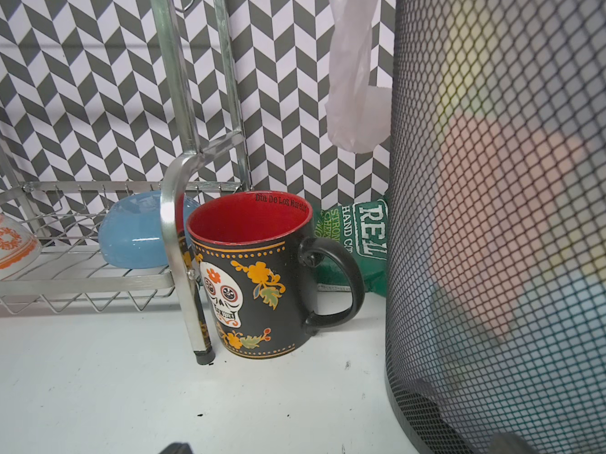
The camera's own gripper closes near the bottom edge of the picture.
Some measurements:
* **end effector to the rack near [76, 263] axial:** 0.296 m
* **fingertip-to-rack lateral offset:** left: 0.308 m
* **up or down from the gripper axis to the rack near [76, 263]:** down
